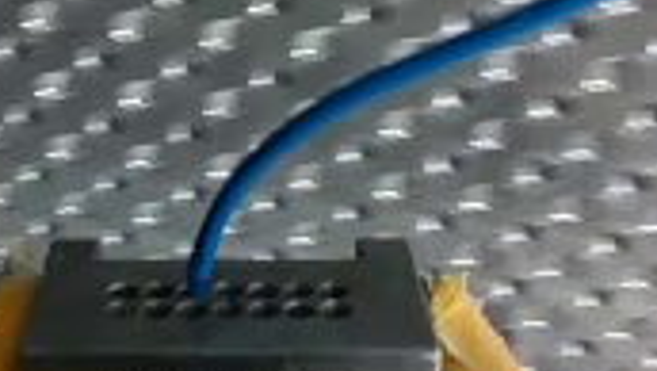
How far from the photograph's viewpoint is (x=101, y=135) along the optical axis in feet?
0.89

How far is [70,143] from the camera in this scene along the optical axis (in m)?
0.28

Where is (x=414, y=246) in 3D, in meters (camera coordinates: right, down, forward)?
(0.021, 0.015, 0.287)

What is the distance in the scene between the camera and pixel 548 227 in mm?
278

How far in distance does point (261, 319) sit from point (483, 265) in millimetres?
181

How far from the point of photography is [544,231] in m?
0.28

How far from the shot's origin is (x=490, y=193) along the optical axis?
27.3 centimetres

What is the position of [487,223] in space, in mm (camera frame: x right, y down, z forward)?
(37, 9, 279)

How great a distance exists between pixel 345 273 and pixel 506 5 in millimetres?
125

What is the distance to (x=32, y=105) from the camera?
267mm

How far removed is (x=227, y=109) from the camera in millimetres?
261

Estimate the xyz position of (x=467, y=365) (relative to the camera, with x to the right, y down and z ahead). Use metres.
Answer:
(0.014, 0.018, 0.119)

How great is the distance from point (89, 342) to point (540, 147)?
168mm

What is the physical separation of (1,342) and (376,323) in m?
0.04

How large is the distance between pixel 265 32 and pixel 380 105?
0.03m

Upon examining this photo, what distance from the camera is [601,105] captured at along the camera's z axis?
25.0cm

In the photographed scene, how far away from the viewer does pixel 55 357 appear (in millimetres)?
108
